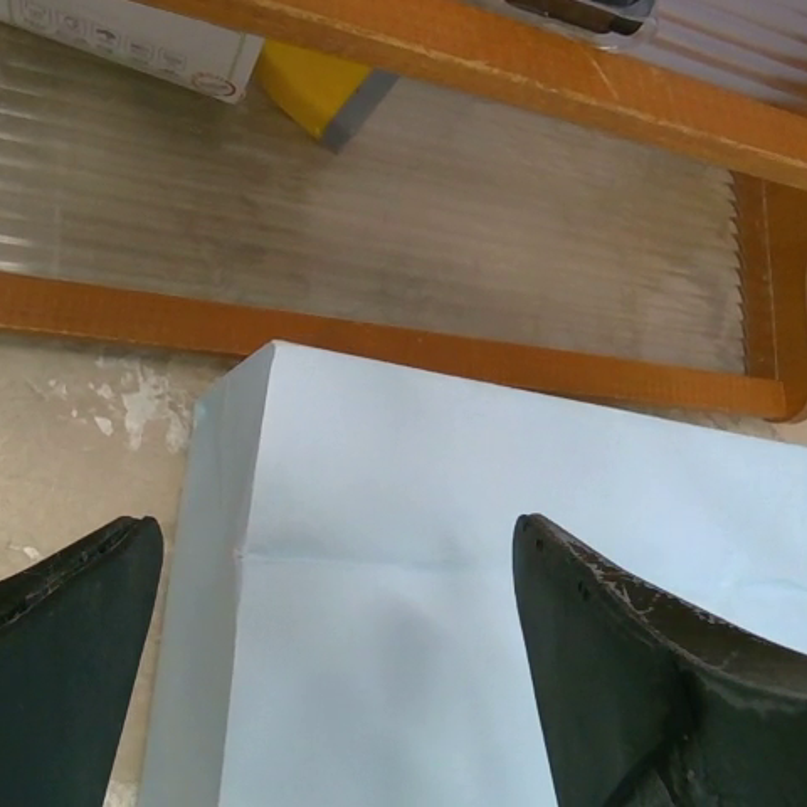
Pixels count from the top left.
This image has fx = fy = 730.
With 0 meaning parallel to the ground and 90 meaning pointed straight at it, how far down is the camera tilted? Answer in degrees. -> 64
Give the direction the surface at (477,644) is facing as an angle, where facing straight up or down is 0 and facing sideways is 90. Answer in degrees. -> 3
